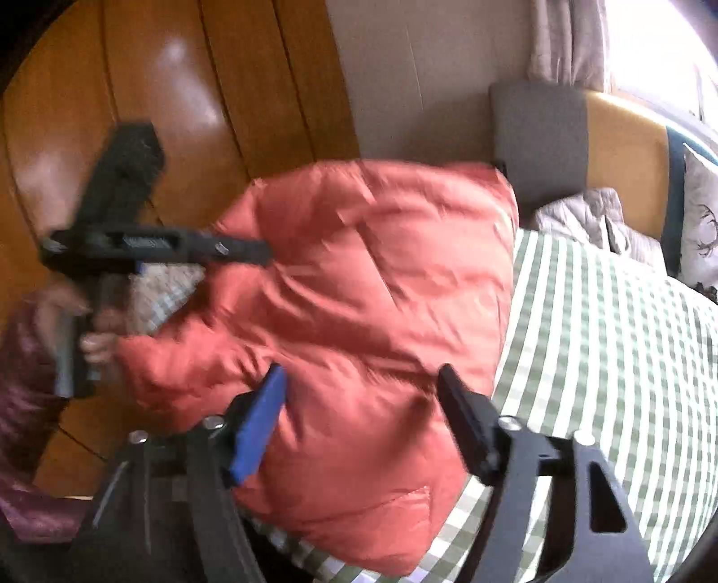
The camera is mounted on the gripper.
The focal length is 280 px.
Operator: whether the spot at [171, 135] is farther from the viewer than the spot at [577, 320]
Robot: yep
Operator: Which is farther away in this picture, the spot at [255, 445] or the spot at [297, 395]?
Robot: the spot at [297, 395]
Operator: Depth of the spot at [504, 112] from the viewer?
Robot: 27 inches
Operator: checking depth order, the spot at [257, 110] or the spot at [314, 461] nearer the camera?
Robot: the spot at [314, 461]
Operator: Let me check the distance from the spot at [257, 110] to the spot at [577, 320].
Robot: 44 inches
